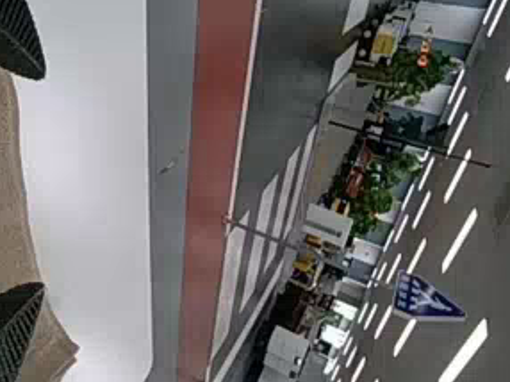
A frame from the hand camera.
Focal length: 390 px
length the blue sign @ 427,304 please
49.0 cm
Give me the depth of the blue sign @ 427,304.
287.1 cm
